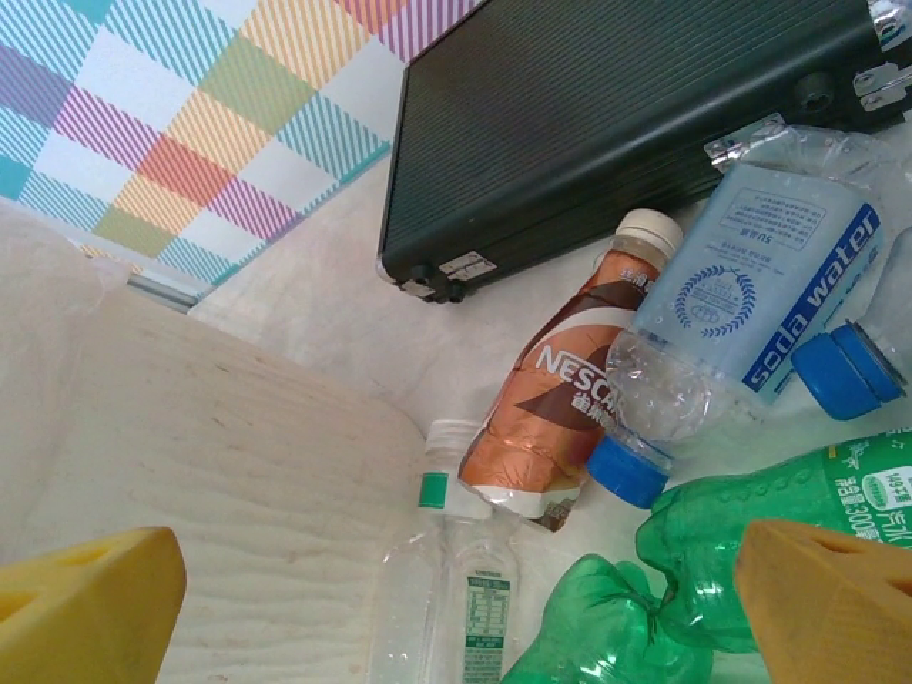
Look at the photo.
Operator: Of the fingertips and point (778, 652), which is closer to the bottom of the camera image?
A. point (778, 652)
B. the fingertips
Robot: A.
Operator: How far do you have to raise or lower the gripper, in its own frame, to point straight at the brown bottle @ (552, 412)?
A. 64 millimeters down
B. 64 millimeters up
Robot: A.
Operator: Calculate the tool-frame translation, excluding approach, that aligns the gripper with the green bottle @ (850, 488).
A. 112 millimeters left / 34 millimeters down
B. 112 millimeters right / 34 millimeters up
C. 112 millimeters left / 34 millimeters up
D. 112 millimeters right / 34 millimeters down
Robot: D.
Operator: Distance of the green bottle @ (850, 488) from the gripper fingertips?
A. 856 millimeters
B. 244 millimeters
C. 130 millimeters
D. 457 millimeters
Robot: C.
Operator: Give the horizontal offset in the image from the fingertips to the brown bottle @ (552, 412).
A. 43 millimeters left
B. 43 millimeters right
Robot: B.
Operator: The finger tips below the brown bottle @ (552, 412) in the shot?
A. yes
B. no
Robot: A.
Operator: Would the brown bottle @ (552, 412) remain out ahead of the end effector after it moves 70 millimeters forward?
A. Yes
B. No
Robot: A.
